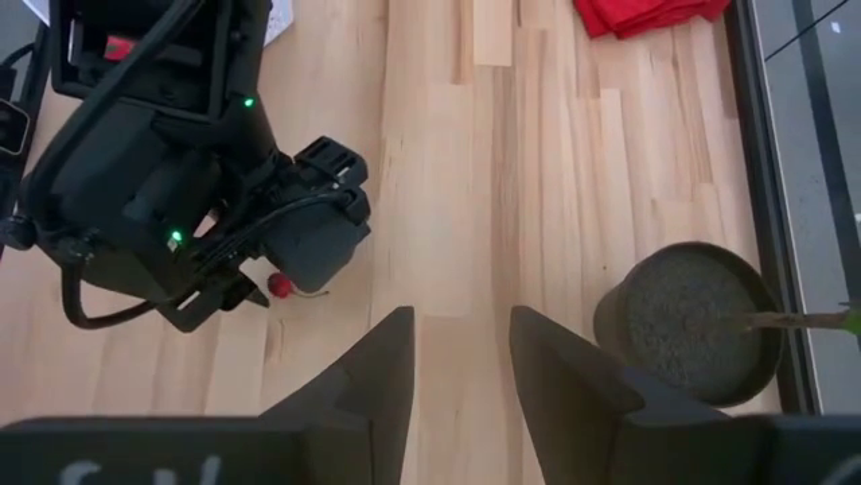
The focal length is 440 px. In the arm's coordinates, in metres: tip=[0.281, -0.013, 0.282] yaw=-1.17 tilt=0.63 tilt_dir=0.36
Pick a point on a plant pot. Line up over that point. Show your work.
Plant pot: at (689, 324)
Spot straight below the gripper: (426, 352)
Error right in the picture ≈ 0.197 m
Error up in the picture ≈ 0.020 m
Picture right, in the arm's axes = (cos(yaw), sin(yaw)) = (cos(-1.17), sin(-1.17)) = (0.390, -0.921)
Picture up, in the arm's axes = (-sin(yaw), cos(yaw)) = (0.921, 0.390)
Move = error right × picture right + error up × picture up = 0.197 × (0.390, -0.921) + 0.020 × (0.921, 0.390) = (0.095, -0.174) m
New position = tip + move = (0.281, -0.013) + (0.095, -0.174) = (0.376, -0.187) m
Distance to move = √(0.095² + (-0.174)²) = 0.198 m
Lined up already (within 0.02 m)? 0.198 ≥ 0.02, so no
